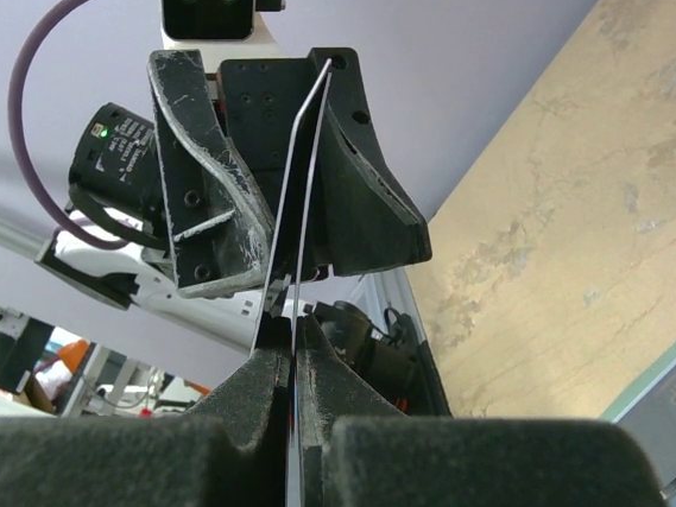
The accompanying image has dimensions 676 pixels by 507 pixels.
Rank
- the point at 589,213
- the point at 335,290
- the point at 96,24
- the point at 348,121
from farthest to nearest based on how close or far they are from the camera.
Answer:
the point at 335,290, the point at 96,24, the point at 589,213, the point at 348,121

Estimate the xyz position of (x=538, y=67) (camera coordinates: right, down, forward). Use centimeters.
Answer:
(27.3, -25.5, 73.5)

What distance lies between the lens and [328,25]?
0.689 m

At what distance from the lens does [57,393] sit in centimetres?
299.9

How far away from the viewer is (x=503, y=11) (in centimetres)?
69.6

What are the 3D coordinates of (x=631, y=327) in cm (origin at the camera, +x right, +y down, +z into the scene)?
(21.6, 5.5, 39.5)

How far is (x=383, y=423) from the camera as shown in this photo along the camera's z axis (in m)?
0.034

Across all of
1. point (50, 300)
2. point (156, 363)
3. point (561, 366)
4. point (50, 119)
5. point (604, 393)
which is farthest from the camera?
point (156, 363)

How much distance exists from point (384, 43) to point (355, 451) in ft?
2.418

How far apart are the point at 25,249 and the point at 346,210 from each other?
0.793 metres

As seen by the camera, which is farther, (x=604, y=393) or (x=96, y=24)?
(x=96, y=24)

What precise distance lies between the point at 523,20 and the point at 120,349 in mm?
1001

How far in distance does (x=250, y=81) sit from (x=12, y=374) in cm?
123.6

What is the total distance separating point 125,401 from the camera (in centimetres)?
127.1

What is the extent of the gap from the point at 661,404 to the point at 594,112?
332mm

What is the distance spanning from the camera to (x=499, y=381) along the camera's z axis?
19.38 inches

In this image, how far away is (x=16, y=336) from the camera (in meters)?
1.159

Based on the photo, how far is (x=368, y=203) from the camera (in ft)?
0.584

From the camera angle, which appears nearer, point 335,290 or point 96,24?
point 96,24

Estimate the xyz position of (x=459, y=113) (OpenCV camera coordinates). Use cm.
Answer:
(17.2, -20.1, 76.2)

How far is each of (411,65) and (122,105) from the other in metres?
0.410

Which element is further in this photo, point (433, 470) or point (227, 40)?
point (227, 40)

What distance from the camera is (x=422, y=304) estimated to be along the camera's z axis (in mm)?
687
